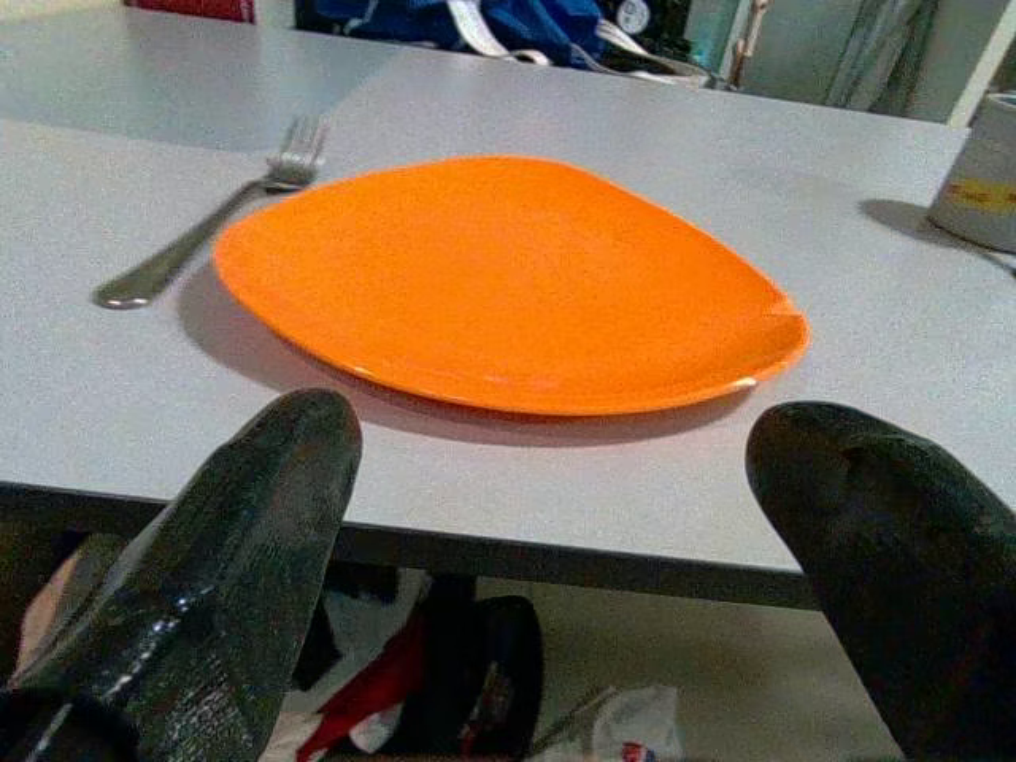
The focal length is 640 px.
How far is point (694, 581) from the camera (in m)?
0.175
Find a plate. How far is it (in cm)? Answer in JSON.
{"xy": [508, 278], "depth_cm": 28.5}
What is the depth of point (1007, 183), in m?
0.393
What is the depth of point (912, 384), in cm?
25.9
